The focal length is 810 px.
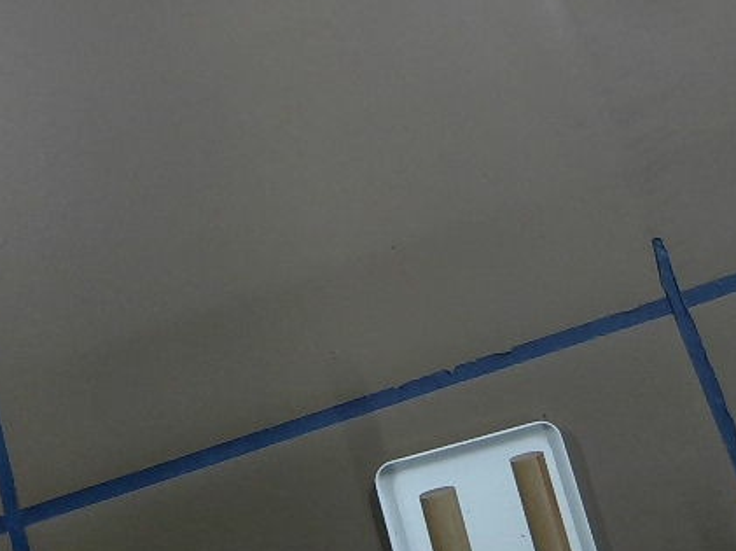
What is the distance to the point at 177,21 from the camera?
0.509 metres

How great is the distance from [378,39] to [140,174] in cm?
16.9

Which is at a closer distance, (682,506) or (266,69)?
(682,506)

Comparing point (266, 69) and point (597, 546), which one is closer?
point (597, 546)

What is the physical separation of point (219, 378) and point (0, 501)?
14.6 cm

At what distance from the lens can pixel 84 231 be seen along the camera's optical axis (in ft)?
1.634

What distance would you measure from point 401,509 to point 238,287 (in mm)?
158

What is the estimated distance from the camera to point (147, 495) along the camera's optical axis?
47.7 cm

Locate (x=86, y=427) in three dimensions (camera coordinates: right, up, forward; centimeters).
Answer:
(-16.6, -8.9, 48.4)

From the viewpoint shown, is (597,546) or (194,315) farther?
(194,315)

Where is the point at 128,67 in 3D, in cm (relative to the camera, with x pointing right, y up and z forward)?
(-15.2, 13.2, 50.8)

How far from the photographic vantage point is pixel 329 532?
466 millimetres

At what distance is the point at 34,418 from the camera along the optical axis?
0.487 metres

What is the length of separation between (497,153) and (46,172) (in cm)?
27.9

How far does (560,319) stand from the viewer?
47.0 cm

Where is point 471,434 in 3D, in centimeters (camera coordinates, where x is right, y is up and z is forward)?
(5.8, -9.0, 46.6)

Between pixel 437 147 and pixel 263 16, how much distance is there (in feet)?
0.459

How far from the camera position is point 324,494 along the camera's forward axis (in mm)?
469

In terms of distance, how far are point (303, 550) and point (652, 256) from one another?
26.0 cm

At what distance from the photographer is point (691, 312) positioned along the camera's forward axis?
0.465 metres

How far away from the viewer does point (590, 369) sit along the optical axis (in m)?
0.465
